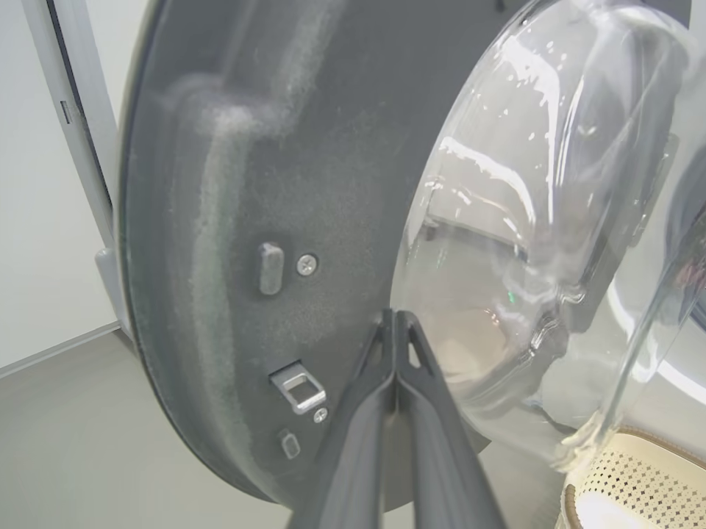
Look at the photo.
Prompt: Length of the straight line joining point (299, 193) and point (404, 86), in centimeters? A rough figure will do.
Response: 4

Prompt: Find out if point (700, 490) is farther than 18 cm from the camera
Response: yes

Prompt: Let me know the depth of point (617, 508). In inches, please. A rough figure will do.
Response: 19

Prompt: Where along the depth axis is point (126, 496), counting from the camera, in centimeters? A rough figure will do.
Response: 43

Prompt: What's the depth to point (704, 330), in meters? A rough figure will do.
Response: 0.38

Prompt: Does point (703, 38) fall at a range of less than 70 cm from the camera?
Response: yes

